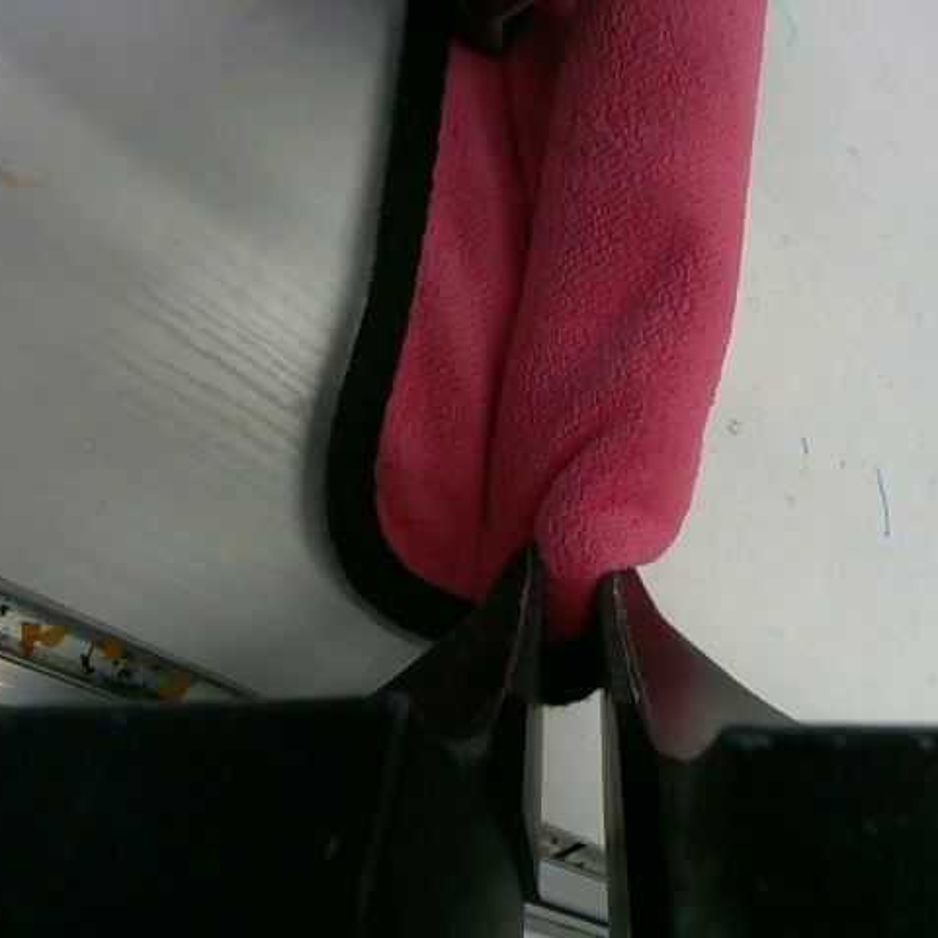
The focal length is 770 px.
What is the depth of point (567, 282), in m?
0.149
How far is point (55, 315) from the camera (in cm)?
12.5
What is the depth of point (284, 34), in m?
0.144
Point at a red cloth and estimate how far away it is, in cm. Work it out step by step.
Pixel: (571, 313)
Edges: (418, 275), (727, 332)
Span in the image = sqrt((727 - 418)**2 + (332 - 275)**2) = 314 px
True span ~ 6.3 cm
Distance from the camera = focal length * true span / span in the image = 770 * 6.3 / 314 = 15.4 cm
